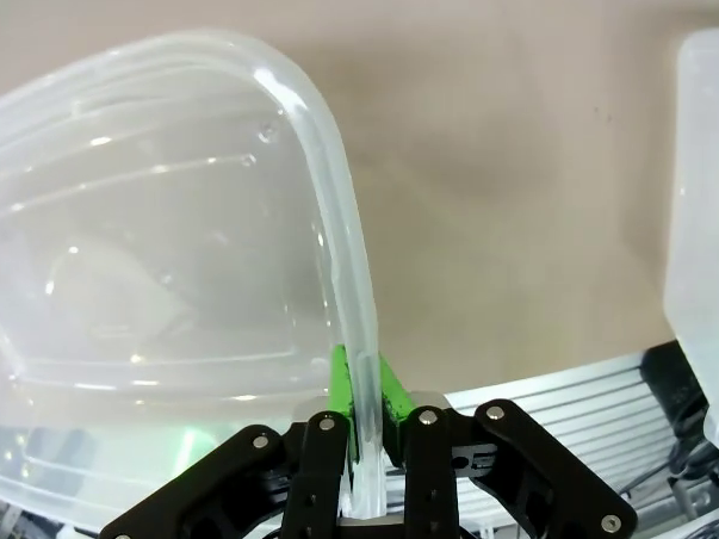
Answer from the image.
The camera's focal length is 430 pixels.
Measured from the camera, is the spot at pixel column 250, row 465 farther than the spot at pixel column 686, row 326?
No.
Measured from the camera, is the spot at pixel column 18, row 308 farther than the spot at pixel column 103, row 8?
Yes.
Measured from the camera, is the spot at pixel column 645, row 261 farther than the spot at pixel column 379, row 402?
Yes.
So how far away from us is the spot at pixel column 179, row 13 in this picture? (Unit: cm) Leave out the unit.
15.8
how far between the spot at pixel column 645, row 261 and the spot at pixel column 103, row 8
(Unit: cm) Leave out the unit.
31.4
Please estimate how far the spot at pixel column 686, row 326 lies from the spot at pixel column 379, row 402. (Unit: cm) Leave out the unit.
22.5
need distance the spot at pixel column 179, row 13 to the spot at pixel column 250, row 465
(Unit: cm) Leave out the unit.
18.2
